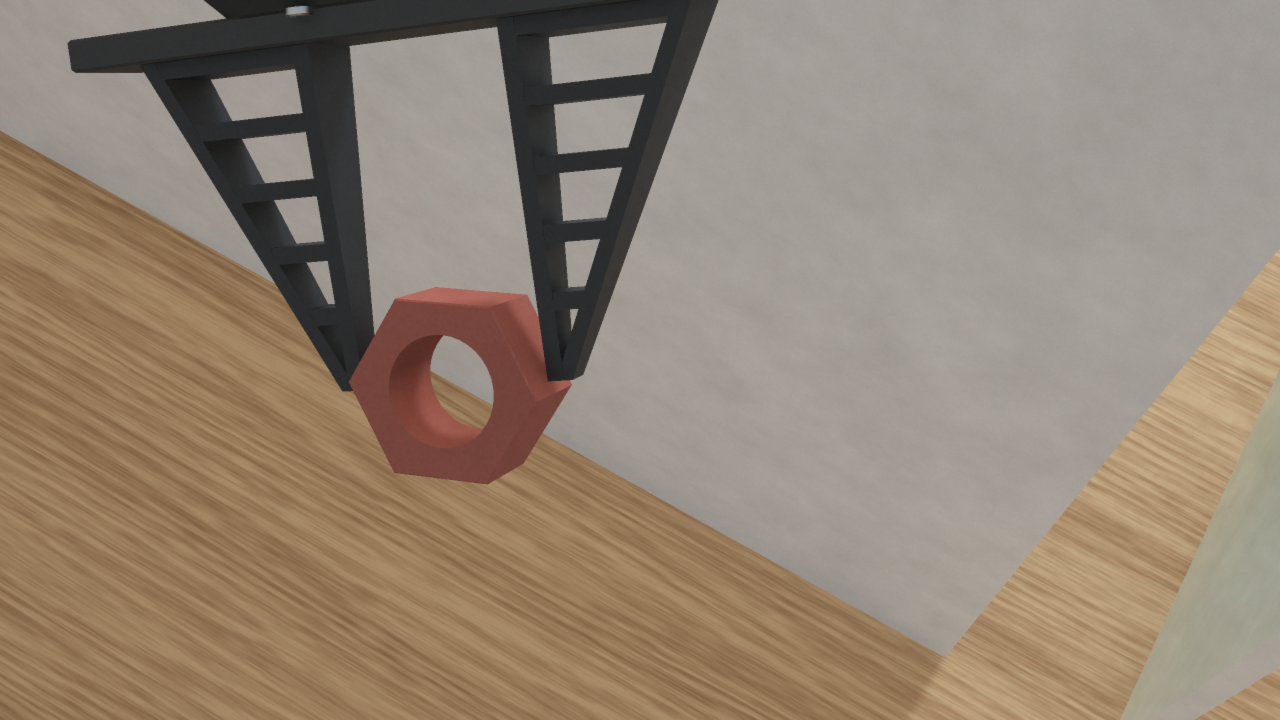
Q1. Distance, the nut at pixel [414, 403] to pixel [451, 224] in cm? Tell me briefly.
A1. I get 90.5 centimetres.

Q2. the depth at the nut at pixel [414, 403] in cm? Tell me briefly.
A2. 30.2 centimetres.

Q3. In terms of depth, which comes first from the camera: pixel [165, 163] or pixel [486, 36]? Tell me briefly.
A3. The closer one is pixel [486, 36].

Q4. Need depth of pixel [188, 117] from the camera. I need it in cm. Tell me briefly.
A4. Its depth is about 30.0 centimetres.

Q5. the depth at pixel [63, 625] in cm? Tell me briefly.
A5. Approximately 139.7 centimetres.

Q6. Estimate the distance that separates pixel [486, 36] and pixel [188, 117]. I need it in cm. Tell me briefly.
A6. 65.7 centimetres or so.

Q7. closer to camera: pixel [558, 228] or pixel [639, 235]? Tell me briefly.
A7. Pixel [558, 228].

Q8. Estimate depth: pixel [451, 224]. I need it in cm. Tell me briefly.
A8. I'd say 119.6 centimetres.

